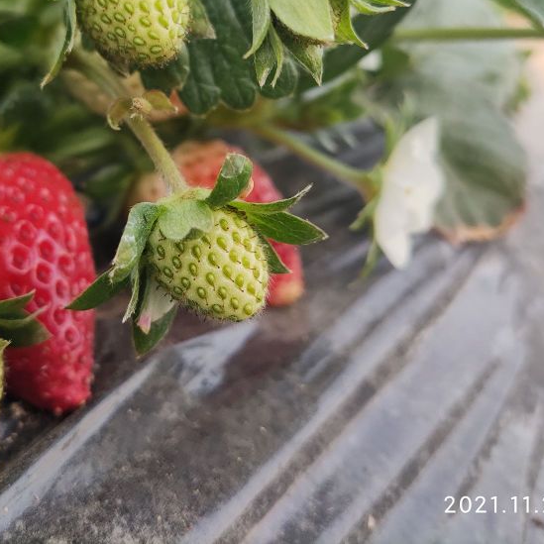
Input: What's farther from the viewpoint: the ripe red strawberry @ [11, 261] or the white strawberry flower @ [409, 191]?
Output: the white strawberry flower
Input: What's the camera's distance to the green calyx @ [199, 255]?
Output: roughly 13.2 centimetres
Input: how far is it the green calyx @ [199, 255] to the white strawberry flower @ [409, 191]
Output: roughly 8.0 centimetres
